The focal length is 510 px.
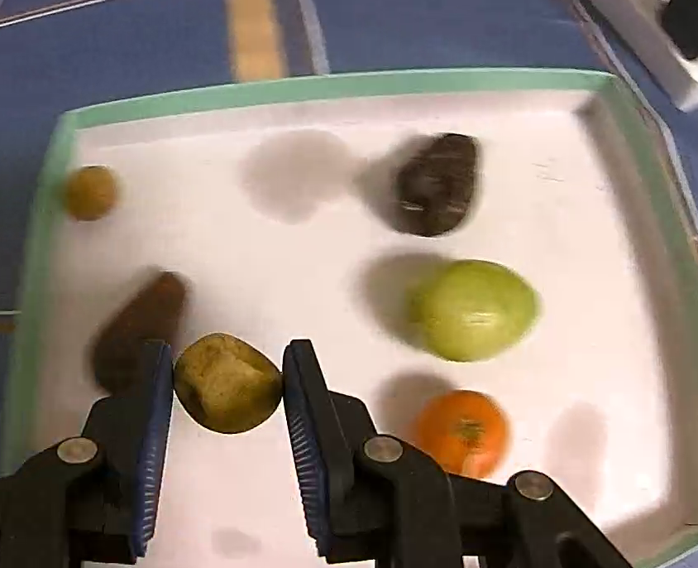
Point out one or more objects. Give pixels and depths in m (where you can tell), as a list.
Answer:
- small round tan fruit (91,193): 0.203 m
- dark avocado (438,181): 0.199 m
- orange (461,430): 0.166 m
- brown pear-shaped fruit (141,328): 0.175 m
- brownish-yellow fruit (228,383): 0.111 m
- white tray (662,235)

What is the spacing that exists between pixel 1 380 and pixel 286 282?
0.455ft

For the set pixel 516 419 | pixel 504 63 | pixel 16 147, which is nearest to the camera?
pixel 516 419

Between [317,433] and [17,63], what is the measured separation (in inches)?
12.22

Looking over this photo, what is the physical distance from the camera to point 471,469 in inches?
6.46

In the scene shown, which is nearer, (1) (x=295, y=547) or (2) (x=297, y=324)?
(1) (x=295, y=547)

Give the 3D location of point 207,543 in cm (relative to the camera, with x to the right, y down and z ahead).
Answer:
(-4.8, 10.2, 17.4)

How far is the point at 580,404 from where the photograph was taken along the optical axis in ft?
0.66

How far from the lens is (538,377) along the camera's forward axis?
0.674 feet

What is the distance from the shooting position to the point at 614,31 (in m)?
0.29

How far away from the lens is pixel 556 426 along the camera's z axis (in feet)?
0.65

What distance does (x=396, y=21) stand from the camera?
0.888 feet

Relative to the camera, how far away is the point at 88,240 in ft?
0.70

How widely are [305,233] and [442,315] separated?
0.249ft

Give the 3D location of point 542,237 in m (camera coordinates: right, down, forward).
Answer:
(0.093, -0.019, 0.229)

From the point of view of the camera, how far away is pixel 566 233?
230 millimetres

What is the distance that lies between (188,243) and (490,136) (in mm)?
159
